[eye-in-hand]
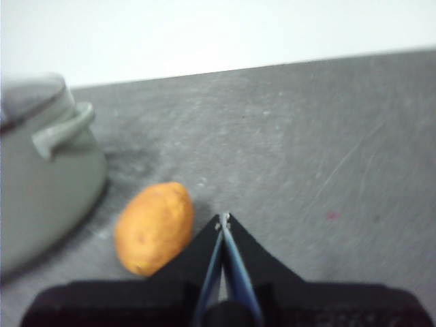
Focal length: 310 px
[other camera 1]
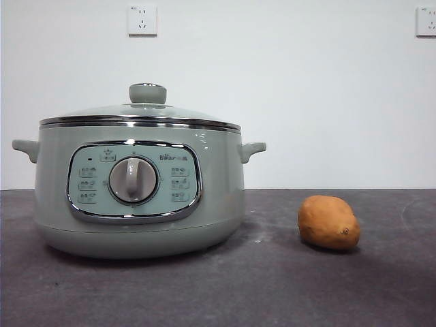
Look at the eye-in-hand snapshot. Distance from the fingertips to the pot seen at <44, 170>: 23 centimetres.
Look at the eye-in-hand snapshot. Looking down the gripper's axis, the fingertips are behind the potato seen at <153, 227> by 10 centimetres.
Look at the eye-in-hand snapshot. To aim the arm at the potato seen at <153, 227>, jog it 6 centimetres to the left and 7 centimetres down.
